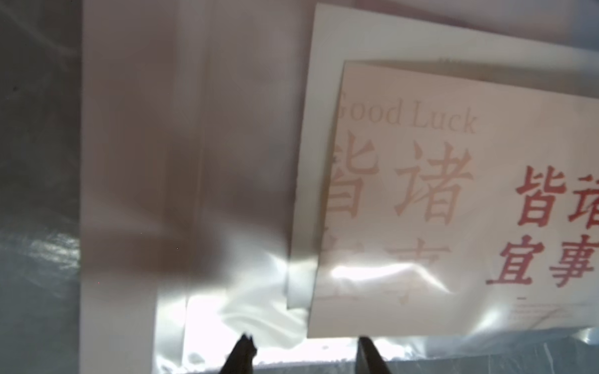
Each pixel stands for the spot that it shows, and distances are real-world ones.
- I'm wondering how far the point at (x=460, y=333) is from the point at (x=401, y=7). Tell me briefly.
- Approximately 12.0 cm.
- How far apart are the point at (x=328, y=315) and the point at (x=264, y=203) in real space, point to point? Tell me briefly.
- Somewhere around 4.4 cm.
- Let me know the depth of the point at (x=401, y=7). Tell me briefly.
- It's roughly 11.0 cm from the lens.
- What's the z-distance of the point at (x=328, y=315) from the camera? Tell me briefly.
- Approximately 12.0 cm.
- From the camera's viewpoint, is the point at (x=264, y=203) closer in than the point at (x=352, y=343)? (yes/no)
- Yes.
